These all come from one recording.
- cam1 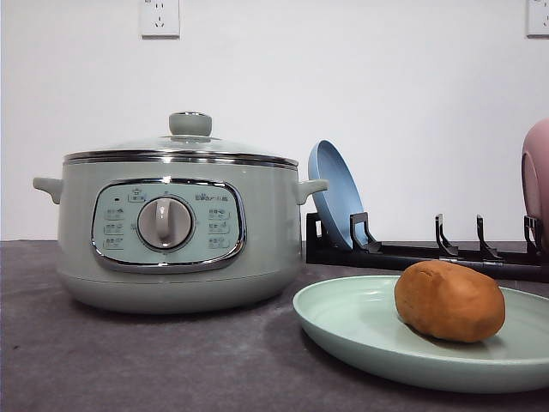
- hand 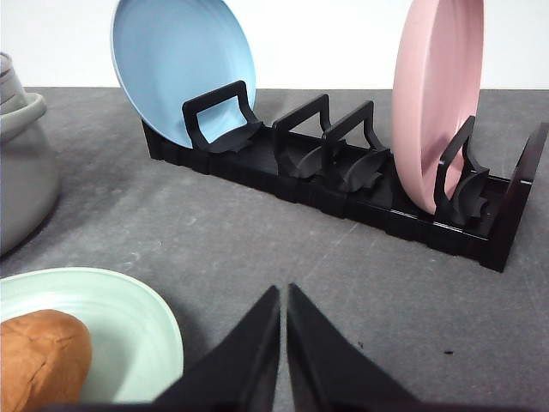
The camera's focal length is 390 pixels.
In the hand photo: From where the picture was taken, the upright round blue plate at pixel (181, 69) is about 0.473 metres away.
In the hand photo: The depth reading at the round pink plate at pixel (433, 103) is 0.354 metres.
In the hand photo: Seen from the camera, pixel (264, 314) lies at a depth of 0.102 metres.
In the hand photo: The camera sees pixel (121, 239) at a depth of 0.352 metres.
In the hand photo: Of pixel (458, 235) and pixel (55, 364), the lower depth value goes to pixel (55, 364).
